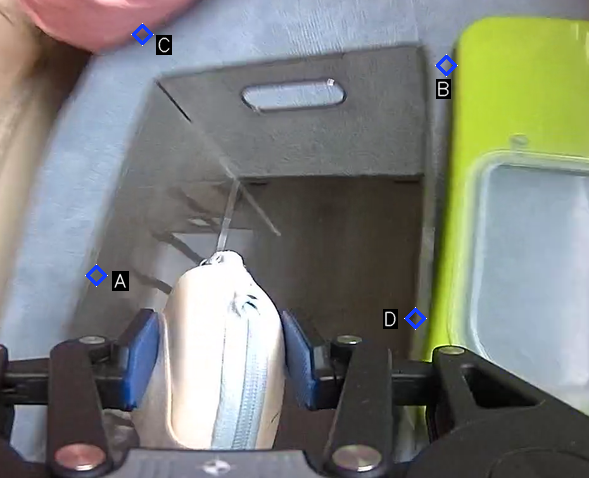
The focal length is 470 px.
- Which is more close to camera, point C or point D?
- Point D is closer to the camera.
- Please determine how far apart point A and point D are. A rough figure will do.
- Best guess: 9 inches.
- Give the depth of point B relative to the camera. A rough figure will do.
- I'd say 16 inches.
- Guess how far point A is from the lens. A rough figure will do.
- I'd estimate 11 inches.
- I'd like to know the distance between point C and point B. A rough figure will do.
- About 17 inches.
